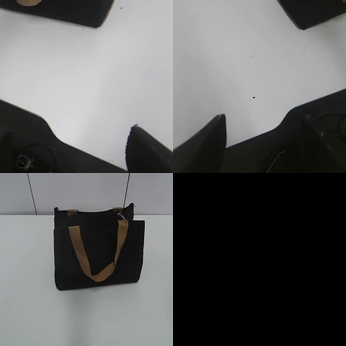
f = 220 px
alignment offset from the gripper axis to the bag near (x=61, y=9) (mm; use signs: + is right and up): -7, 58
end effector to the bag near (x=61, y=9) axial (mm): 299
